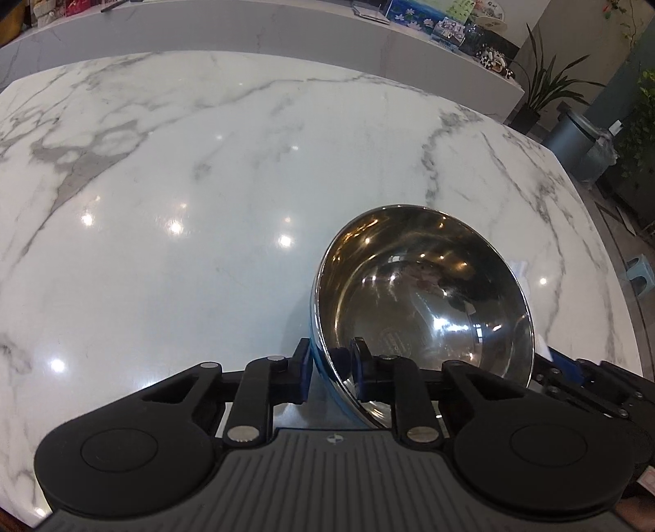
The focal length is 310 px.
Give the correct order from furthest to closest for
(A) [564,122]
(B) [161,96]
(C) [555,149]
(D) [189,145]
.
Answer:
(C) [555,149] > (A) [564,122] > (B) [161,96] > (D) [189,145]

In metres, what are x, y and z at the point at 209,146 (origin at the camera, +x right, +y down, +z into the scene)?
(-0.111, -0.113, 0.242)

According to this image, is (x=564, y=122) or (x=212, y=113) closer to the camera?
(x=212, y=113)

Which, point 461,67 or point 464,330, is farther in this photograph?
point 461,67

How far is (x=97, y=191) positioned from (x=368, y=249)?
22.3 cm

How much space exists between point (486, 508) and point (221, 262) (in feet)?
0.636

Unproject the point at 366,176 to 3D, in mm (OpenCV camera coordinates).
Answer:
(31, -88, 272)

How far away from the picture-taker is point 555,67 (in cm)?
106.4

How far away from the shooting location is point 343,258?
0.491 ft

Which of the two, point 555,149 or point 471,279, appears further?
point 555,149

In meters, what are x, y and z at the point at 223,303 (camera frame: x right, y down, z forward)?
(-0.068, 0.019, 0.182)

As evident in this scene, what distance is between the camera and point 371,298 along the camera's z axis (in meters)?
0.165

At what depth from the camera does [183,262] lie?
0.187m

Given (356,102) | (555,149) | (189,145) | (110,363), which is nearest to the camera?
(110,363)

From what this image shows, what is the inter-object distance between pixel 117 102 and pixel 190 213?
21.5 cm

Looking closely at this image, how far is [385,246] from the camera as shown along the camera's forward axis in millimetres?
166

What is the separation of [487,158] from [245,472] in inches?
17.51

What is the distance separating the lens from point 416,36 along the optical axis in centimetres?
101.3

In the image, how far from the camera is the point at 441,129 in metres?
0.368

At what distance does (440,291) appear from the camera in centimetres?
17.4

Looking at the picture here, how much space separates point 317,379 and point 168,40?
4.821 ft

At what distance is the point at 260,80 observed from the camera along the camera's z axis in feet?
1.042

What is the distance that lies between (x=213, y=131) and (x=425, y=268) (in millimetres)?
228
